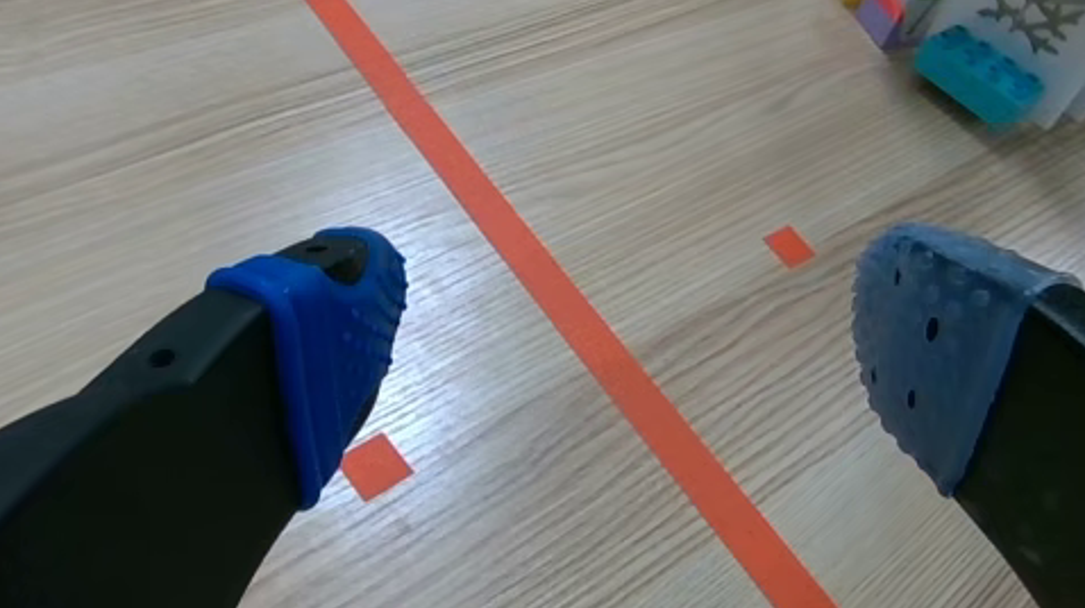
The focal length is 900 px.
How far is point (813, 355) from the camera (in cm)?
38.6
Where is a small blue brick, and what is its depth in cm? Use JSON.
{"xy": [956, 64], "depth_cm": 49.8}
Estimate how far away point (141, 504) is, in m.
0.08
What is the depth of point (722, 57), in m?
0.51
